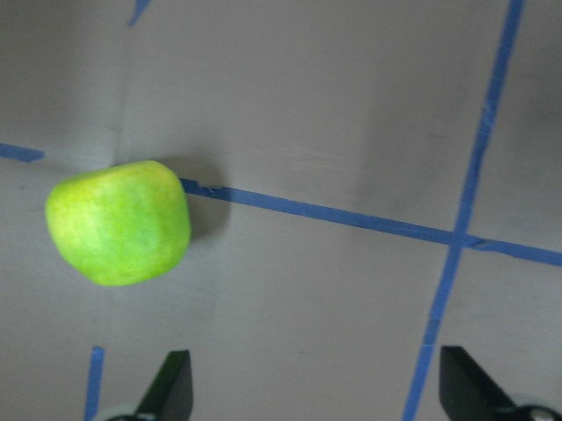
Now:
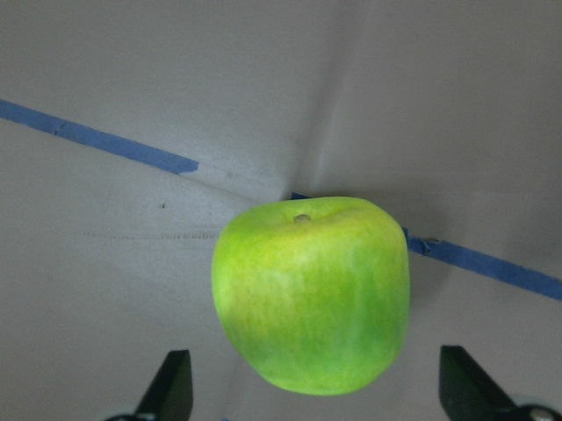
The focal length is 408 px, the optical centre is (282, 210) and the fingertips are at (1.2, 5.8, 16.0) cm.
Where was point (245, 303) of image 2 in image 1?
[63, 225]
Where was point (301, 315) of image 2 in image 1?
[97, 226]
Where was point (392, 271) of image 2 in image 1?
[156, 195]
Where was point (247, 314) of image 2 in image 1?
[65, 232]
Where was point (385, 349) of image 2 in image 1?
[161, 244]
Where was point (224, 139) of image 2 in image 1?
[60, 132]
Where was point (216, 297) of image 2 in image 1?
[49, 228]
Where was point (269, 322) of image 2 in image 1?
[79, 234]
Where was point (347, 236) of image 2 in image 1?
[121, 175]
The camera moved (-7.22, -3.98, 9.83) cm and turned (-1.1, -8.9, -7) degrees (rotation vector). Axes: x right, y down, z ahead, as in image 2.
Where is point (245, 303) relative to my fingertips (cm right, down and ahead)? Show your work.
Same point in image 1: (63, 225)
Lens distortion: small
Without the rotation = (63, 225) rotated by (1.1, 8.9, 7) degrees = (139, 195)
Parallax in y = 195 - 303 = -108 px
Pixels from centre = 195 - 210 = -15 px
Depth = (focal length · move down - pixels from centre · move ahead) / parallax = (408 · (-3.98) - (-15) · 9.83) / (-108) = (-1623.84 - (-147.45)) / (-108) = -1476.39 / (-108) = 13.7 cm
Right of the camera = (x - centre x) · depth / focal length = (245 - 282) · 13.7 / 408 = -1.2 cm
Down from the camera = (y - centre y) · depth / focal length = (303 - 210) · 13.7 / 408 = 3.1 cm
From the fingertips = (right, down, depth) - fingertips = (-1.2, 3.1, 13.7) - (1.2, 5.8, 16.0) = (-2.4, -2.7, -2.3) cm
If I closed now, would that point be between the fingertips? no
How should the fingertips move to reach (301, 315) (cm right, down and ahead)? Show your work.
Same point in image 1: (97, 226)
Lens distortion: small
Without the rotation = (97, 226) rotated by (1.1, 8.9, 7) degrees = (169, 200)
Parallax in x = 169 - 301 = -132 px
Pixels from centre = 169 - 282 = -113 px
Depth = (focal length · move right - pixels from centre · move ahead) / parallax = (408 · (-7.22) - (-113) · 9.83) / (-132) = (-2945.76 - (-1110.79)) / (-132) = -1834.97 / (-132) = 13.9 cm
Right of the camera = (x - centre x) · depth / focal length = (301 - 282) · 13.9 / 408 = 0.6 cm
Down from the camera = (y - centre y) · depth / focal length = (315 - 210) · 13.9 / 408 = 3.6 cm
From the fingertips = (right, down, depth) - fingertips = (0.6, 3.6, 13.9) - (1.2, 5.8, 16.0) = (-0.6, -2.2, -2.1) cm
If I closed now, would that point be between the fingertips? no
